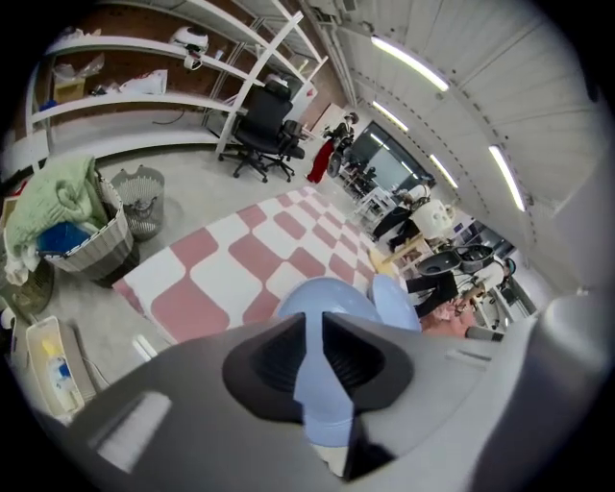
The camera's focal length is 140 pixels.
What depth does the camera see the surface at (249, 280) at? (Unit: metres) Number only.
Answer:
0.203
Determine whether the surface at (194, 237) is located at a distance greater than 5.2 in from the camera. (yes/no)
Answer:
Yes.
